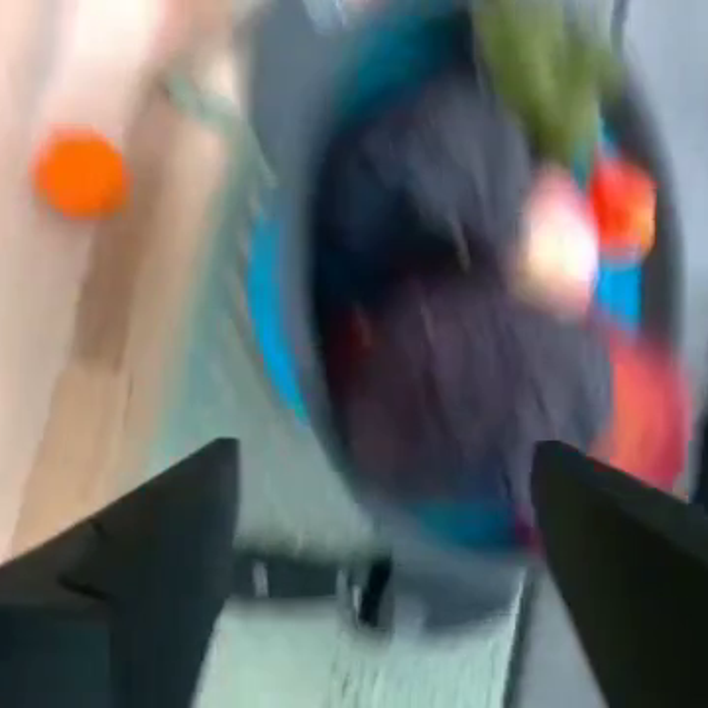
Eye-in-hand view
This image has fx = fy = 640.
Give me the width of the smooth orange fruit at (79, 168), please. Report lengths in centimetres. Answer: I'd estimate 4.4 centimetres.
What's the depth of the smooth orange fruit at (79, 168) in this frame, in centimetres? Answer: The depth is 31.1 centimetres.
